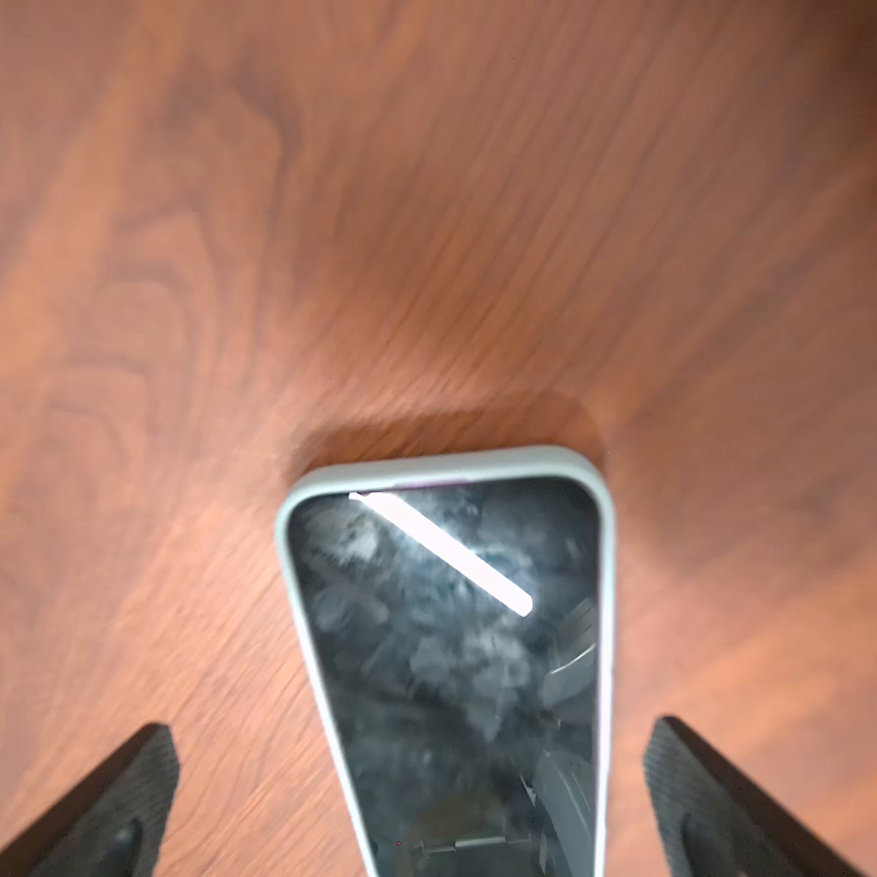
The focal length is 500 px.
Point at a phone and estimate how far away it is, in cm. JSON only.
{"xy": [447, 649], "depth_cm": 12.4}
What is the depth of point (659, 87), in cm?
8.6
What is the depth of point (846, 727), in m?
0.137
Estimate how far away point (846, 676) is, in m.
0.130
